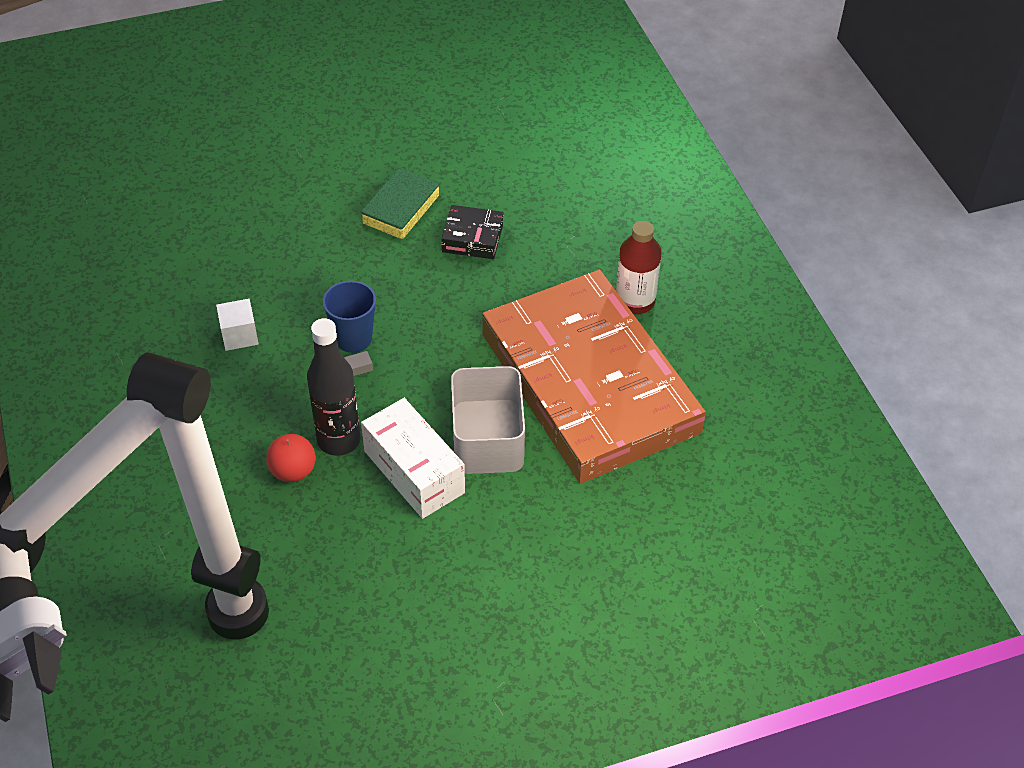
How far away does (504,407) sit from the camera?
2.047 meters

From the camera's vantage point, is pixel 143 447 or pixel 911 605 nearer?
pixel 911 605

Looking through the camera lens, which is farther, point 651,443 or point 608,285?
point 608,285

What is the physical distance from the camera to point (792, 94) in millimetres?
3899

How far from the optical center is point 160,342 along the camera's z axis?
2.120 meters

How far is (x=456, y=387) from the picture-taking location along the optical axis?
201.9 centimetres

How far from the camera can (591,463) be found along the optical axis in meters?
1.943

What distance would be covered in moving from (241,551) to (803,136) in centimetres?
247.1

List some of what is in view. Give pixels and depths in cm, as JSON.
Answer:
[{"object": "cup", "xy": [351, 314], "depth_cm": 212.4}, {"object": "box", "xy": [593, 375], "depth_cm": 202.3}]

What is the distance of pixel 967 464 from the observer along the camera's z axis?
3138 mm

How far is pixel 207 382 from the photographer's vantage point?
1.475m

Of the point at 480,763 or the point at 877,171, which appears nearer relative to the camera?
the point at 480,763

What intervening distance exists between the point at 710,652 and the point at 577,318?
53.1cm

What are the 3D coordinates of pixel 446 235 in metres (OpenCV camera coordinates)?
(-0.099, -0.225, 2.219)

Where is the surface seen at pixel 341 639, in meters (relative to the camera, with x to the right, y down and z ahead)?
(-0.212, 0.317, 1.818)

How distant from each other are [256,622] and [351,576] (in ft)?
0.455

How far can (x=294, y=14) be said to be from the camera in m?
2.605

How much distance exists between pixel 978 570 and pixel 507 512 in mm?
614
